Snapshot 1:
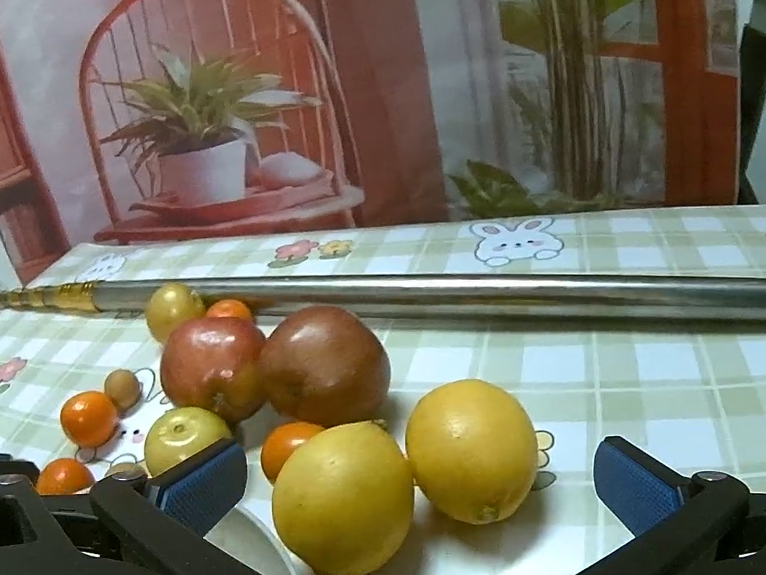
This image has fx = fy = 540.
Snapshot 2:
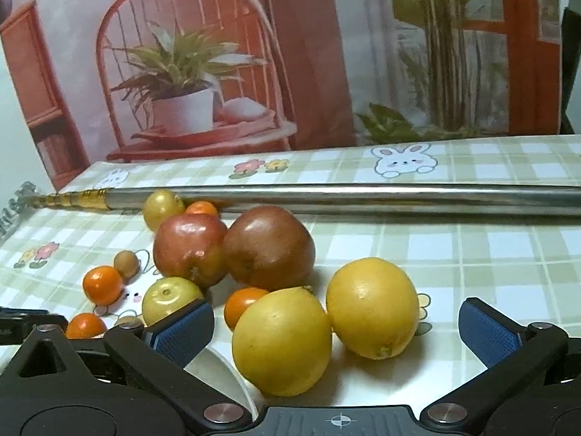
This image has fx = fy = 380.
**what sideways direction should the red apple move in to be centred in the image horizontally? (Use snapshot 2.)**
Right

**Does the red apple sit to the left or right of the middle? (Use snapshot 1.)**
Left

